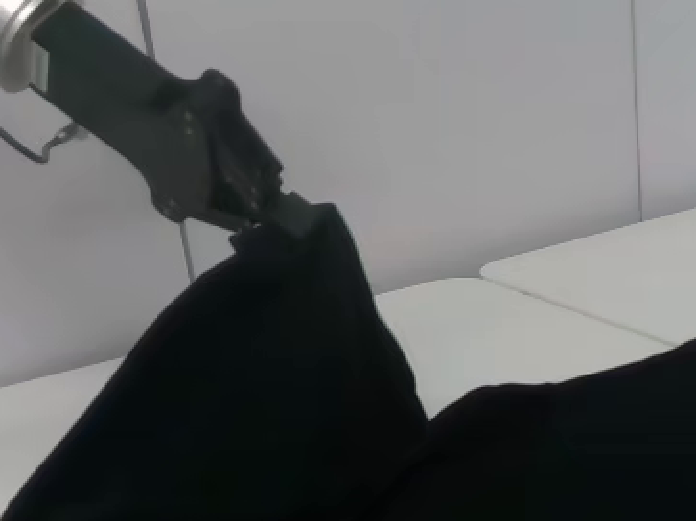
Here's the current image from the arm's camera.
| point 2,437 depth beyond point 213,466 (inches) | 7.9 |
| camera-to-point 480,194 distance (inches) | 36.1 |
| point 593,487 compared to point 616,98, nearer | point 593,487 |
